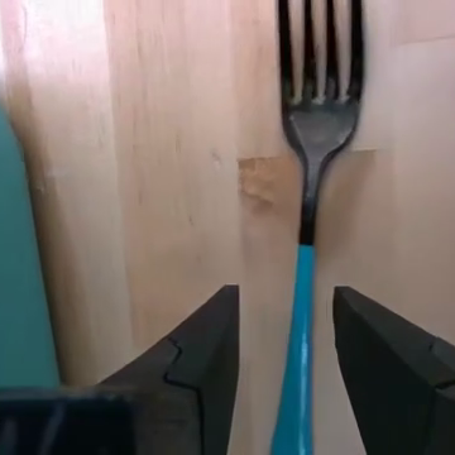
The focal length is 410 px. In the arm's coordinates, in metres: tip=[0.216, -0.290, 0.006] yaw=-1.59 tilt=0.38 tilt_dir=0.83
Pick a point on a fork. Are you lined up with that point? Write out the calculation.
Fork: at (312, 228)
Going straight down, the gripper lands at: (294, 293)
Offset right in the picture ~ 0.005 m
Offset up in the picture ~ 0.019 m
Picture right, in the arm's axes = (cos(yaw), sin(yaw)) = (cos(-1.59), sin(-1.59)) = (-0.019, -1.000)
Picture up, in the arm's axes = (-sin(yaw), cos(yaw)) = (1.000, -0.019)
Move = offset right * picture right + offset up * picture up = 0.005 * (-0.019, -1.000) + 0.019 * (1.000, -0.019) = (0.019, -0.005) m
Goal = tip + move = (0.216, -0.290) + (0.019, -0.005) = (0.235, -0.295) m
Distance to move = sqrt(0.019**2 + (-0.005)**2) = 0.01965 m
Lined up (within 0.02 m)? 0.01965 < 0.02, so yes
